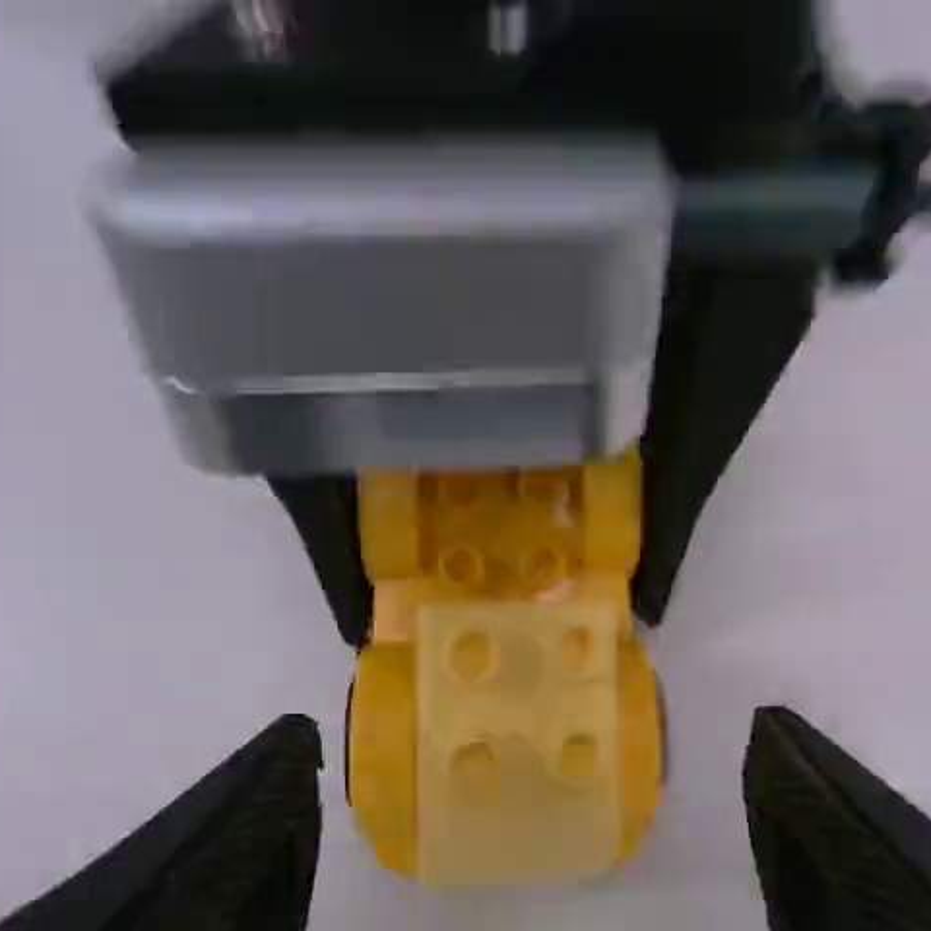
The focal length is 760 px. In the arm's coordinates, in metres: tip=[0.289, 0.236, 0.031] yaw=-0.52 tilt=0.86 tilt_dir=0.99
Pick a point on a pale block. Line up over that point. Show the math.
Pale block: at (516, 745)
Going straight down, the gripper lands at: (528, 765)
Offset right in the image ≈ -0.001 m
Offset up in the image ≈ 0.003 m
Image right, in the arm's axes = (cos(yaw), sin(yaw)) = (cos(-0.52), sin(-0.52)) = (0.868, -0.497)
Image up, in the arm's axes = (-sin(yaw), cos(yaw)) = (0.497, 0.868)
Move = offset right × image right + offset up × image up = -0.001 × (0.868, -0.497) + 0.003 × (0.497, 0.868) = (0.001, 0.003) m
New position = tip + move = (0.289, 0.236) + (0.001, 0.003) = (0.290, 0.239) m
Distance to move = √(0.001² + 0.003²) = 0.003 m
Lined up before the move (within 0.02 m)? 0.003 < 0.02, so yes
